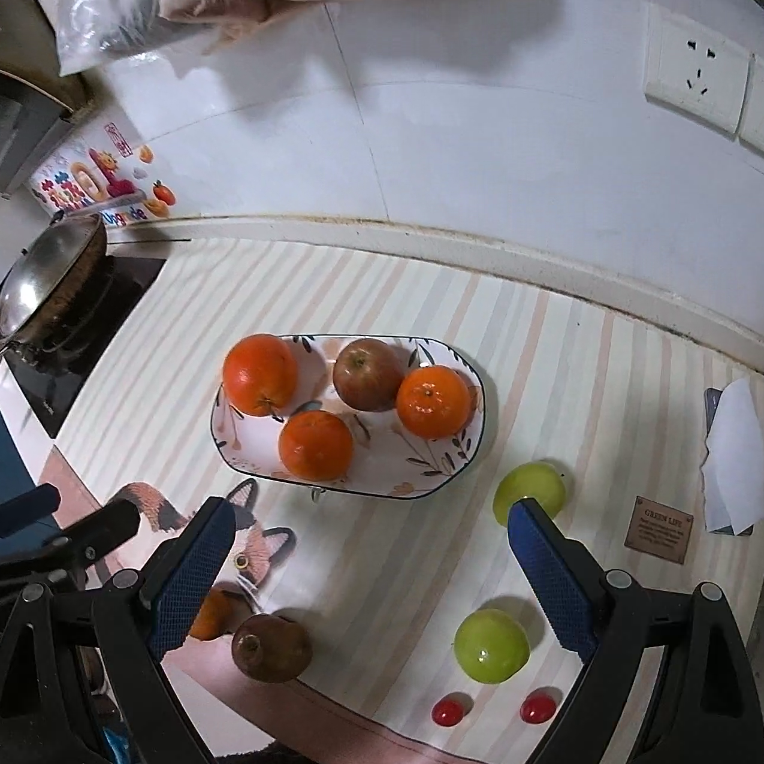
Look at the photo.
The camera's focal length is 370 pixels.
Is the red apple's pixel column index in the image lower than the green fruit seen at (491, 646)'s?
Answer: yes
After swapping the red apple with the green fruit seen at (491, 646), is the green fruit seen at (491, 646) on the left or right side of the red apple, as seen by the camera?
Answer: left
